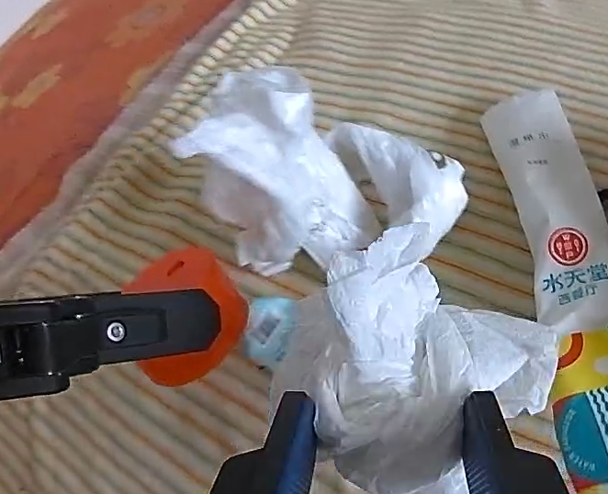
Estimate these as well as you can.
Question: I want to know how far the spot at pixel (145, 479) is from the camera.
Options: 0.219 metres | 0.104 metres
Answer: 0.219 metres

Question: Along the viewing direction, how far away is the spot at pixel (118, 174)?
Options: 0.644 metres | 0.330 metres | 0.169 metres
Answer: 0.330 metres

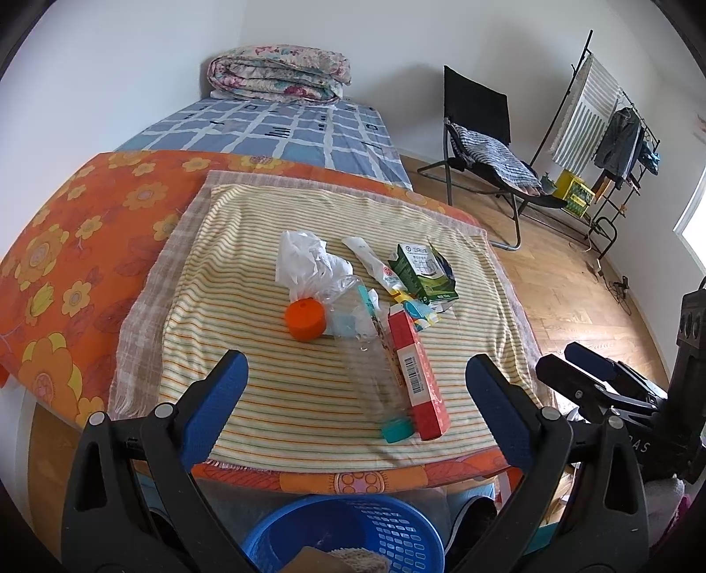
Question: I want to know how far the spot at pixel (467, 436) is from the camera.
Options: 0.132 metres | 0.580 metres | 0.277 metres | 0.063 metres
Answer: 0.277 metres

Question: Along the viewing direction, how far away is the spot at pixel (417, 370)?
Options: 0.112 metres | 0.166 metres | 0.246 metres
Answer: 0.246 metres

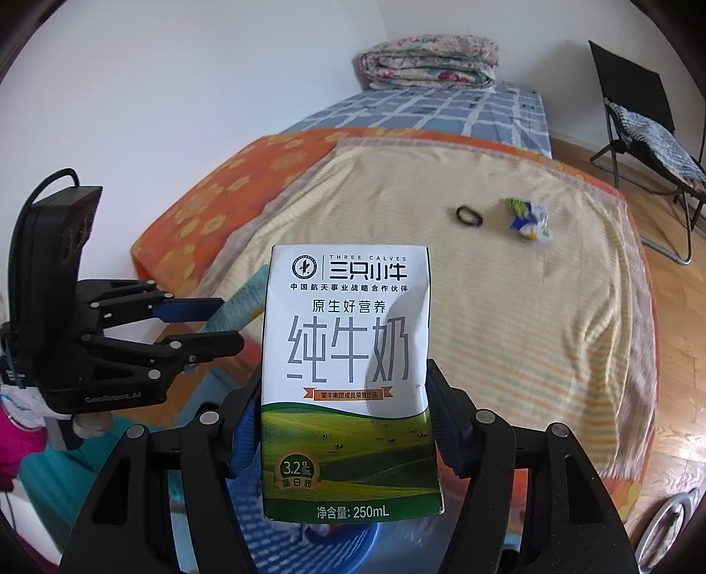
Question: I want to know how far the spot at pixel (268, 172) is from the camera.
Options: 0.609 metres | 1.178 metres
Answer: 0.609 metres

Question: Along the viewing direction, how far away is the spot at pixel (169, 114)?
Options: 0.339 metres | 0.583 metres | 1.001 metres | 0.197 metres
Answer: 0.583 metres

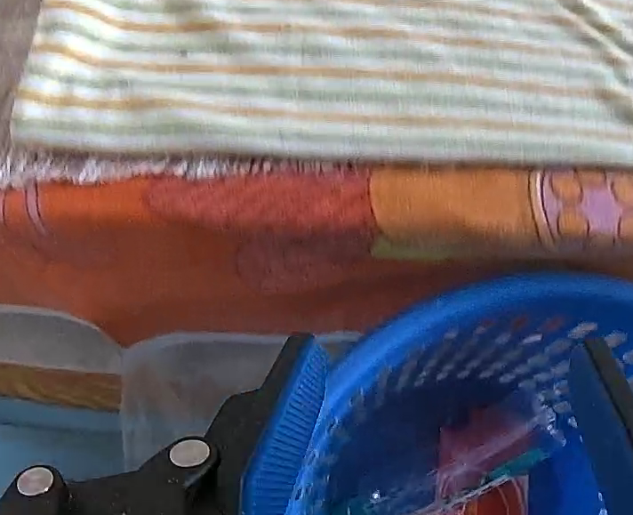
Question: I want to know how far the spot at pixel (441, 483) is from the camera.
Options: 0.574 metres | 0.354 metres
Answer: 0.354 metres

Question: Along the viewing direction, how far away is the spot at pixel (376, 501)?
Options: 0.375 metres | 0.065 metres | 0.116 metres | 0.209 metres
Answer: 0.375 metres

